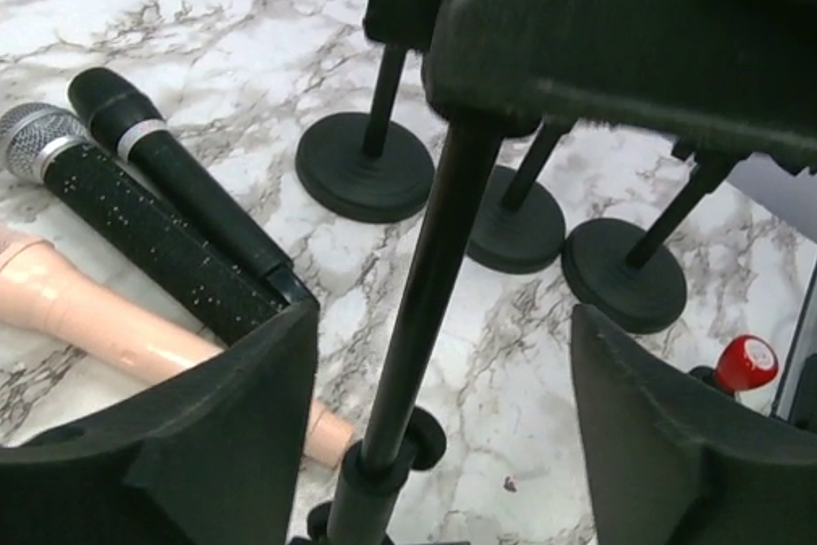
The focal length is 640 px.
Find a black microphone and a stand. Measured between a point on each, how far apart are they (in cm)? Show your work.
Black microphone: at (120, 117), depth ≈ 42.2 cm
Stand: at (361, 165), depth ≈ 49.5 cm
Gap in the image plane ≈ 15.2 cm
Depth gap = 49.5 - 42.2 = 7.3 cm
Straight-line distance = √(gap in the image plane² + depth gap²) = √(15.2² + 7.3²) = 16.9 cm
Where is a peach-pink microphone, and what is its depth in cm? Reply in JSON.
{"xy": [8, 272], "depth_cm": 32.5}
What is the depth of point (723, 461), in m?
0.060
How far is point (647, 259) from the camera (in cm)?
52.0
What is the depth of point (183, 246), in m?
0.377
